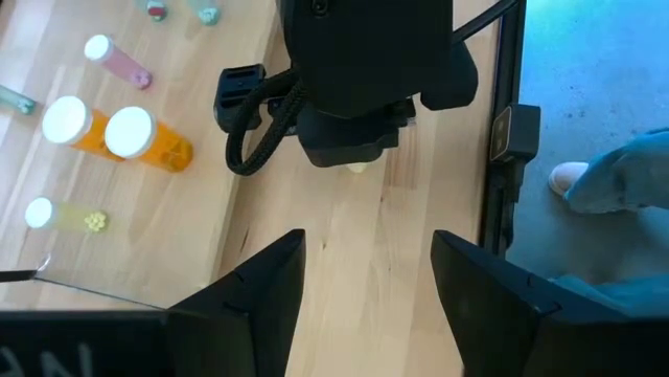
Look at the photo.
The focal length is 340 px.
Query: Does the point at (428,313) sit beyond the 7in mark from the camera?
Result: yes
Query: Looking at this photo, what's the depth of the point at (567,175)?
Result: roughly 39in
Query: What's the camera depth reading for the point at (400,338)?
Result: roughly 13in
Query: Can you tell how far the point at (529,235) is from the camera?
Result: roughly 42in
